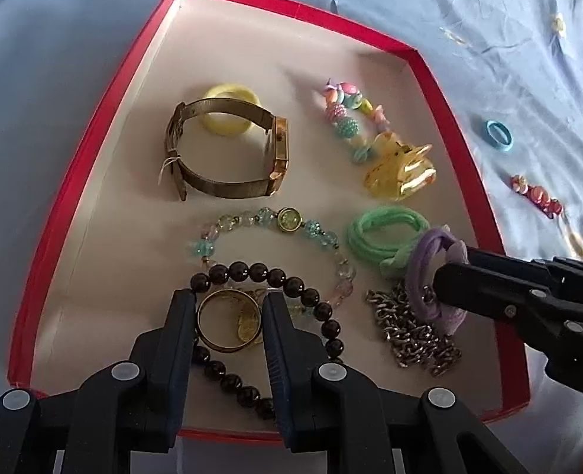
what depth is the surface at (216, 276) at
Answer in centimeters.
13.4 centimeters
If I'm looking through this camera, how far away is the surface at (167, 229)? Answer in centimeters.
14.5 centimeters
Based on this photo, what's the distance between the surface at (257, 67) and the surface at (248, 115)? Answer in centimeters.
6.8 centimeters
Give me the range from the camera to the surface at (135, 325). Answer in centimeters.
12.1 centimeters
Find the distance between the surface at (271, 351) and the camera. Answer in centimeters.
9.5 centimeters
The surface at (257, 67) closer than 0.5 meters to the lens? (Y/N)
Y
